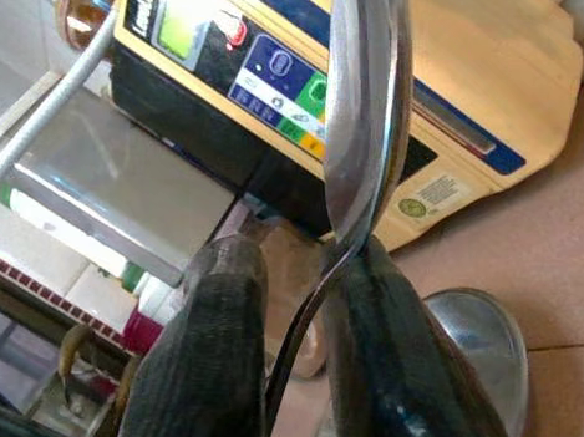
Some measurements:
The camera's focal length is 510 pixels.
Q: Need the farther of pixel [151, 326] and pixel [534, 389] from the camera.
A: pixel [151, 326]
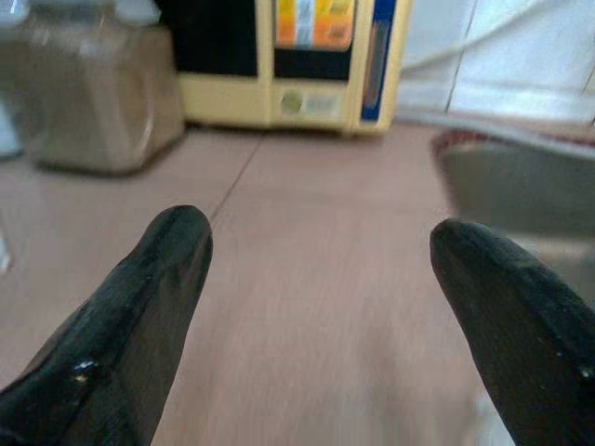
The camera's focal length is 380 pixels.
Q: Need the farther of the worktop at [307, 280] and the jar at [94, 88] from the camera.
A: jar
